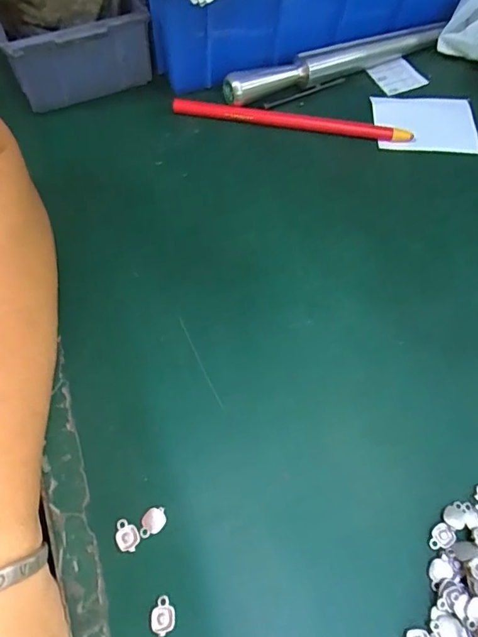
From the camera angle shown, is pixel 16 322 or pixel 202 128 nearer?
pixel 16 322

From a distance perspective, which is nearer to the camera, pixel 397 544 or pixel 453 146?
pixel 397 544

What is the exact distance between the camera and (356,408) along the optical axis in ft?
0.803

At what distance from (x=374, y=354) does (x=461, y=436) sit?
0.197 ft

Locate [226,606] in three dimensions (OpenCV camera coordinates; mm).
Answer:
(-6, 125, 202)

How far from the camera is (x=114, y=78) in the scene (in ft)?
1.104

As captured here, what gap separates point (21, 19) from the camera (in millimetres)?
332

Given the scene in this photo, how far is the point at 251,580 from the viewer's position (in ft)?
0.679

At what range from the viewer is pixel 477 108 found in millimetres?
350

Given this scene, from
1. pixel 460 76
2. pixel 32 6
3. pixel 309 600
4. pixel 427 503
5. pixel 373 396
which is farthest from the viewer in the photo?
pixel 460 76

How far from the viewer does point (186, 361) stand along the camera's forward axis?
25.4cm

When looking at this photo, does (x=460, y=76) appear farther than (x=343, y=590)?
Yes

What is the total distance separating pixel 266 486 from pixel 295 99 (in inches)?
10.85

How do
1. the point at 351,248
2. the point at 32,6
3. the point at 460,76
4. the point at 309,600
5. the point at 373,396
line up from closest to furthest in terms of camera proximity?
1. the point at 309,600
2. the point at 373,396
3. the point at 351,248
4. the point at 32,6
5. the point at 460,76

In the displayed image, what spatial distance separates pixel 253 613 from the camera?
0.659ft

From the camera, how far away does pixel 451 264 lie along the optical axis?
29.2 centimetres

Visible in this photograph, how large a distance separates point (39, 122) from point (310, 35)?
20.8cm

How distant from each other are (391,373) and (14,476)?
0.190 m

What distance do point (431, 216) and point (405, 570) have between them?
21.4cm

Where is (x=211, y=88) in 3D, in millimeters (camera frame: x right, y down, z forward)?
(-20, -171, 346)

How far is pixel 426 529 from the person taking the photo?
0.219 meters

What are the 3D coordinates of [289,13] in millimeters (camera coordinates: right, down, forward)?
(34, -207, 316)

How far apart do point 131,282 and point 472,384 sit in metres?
0.200
